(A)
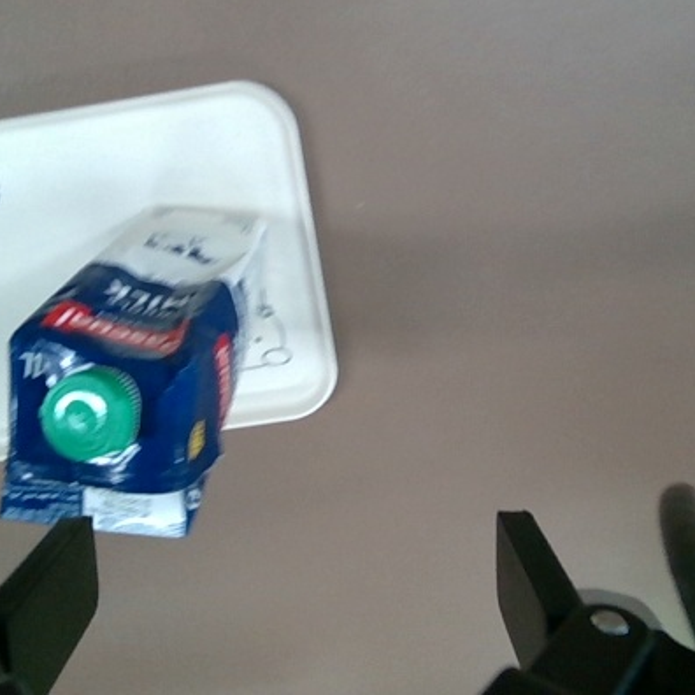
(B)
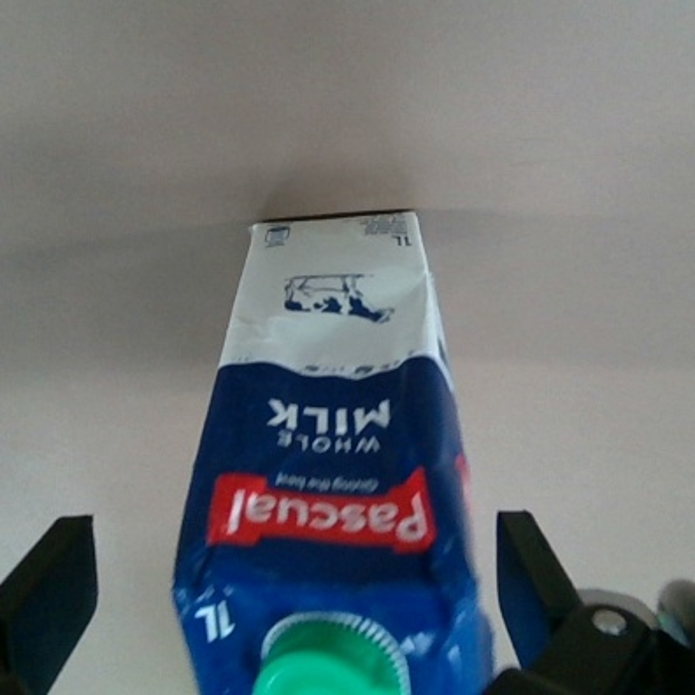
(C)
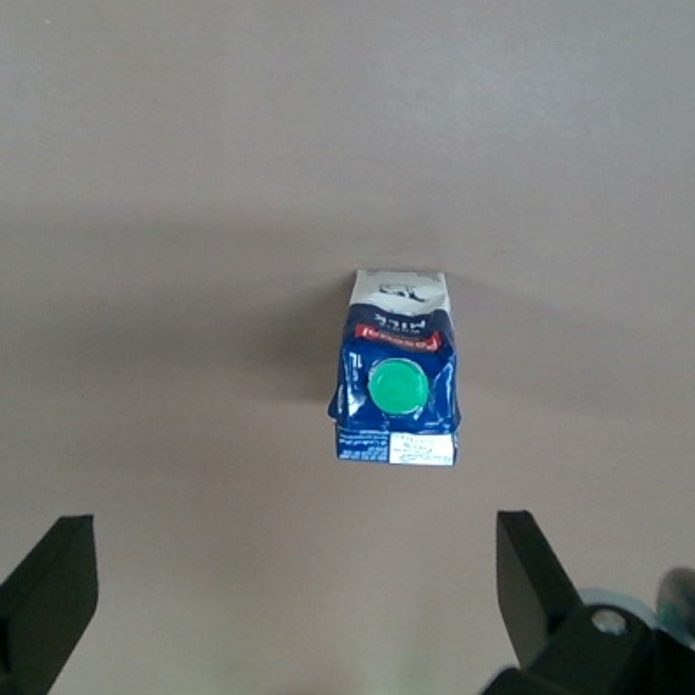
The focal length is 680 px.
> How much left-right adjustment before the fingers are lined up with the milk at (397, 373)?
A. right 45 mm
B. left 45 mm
A.
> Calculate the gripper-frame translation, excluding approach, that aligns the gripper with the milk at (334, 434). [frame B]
Right 9 mm, then up 11 mm.
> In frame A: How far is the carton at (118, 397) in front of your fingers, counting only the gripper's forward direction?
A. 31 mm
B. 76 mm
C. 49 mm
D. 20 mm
B.
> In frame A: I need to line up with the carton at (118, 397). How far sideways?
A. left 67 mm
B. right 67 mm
A.
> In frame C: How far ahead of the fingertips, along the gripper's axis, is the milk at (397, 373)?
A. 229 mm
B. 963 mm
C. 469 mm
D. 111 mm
A.
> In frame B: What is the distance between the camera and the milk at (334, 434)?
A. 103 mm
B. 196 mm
B.
